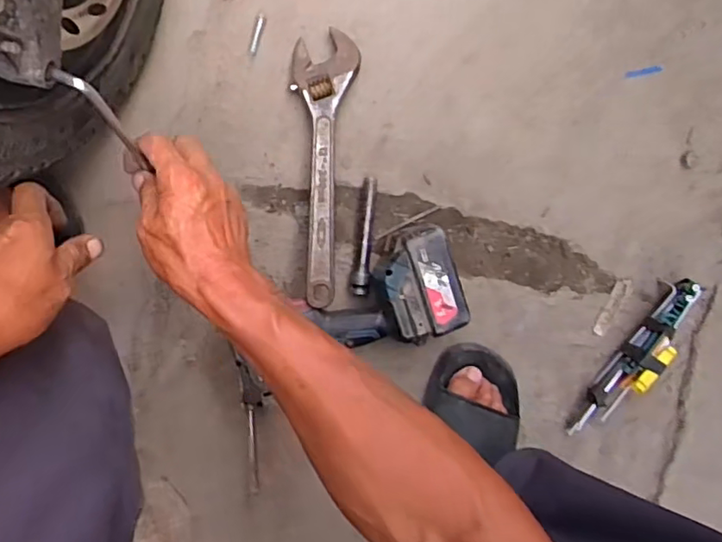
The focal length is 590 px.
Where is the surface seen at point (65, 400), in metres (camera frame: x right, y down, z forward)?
(-0.220, 0.096, 0.447)

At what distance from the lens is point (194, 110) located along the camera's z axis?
0.624 metres

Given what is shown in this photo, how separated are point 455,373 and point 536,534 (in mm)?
313

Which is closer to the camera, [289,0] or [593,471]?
[289,0]

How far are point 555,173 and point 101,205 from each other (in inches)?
19.62

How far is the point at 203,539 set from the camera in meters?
0.681

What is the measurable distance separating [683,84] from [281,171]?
463 mm

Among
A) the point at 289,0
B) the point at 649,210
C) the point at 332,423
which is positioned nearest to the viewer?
the point at 332,423

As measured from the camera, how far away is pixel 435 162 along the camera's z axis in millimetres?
656

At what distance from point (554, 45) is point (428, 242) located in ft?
0.905

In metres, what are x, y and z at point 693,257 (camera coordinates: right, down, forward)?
(0.393, -0.016, 0.690)

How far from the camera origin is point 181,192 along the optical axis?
436 millimetres

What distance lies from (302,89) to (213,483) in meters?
0.447

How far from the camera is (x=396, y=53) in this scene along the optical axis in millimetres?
633

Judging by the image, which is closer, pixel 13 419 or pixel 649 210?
pixel 13 419

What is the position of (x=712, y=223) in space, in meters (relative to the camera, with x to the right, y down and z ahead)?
(0.420, -0.057, 0.695)

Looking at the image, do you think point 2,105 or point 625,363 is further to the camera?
point 625,363

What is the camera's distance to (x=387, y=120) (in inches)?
25.11

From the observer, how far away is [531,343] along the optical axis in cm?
69.0

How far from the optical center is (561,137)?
665mm

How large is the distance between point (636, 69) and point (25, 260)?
0.642 m

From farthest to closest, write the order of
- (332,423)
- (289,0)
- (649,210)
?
(649,210)
(289,0)
(332,423)

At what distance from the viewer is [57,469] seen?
0.395 m
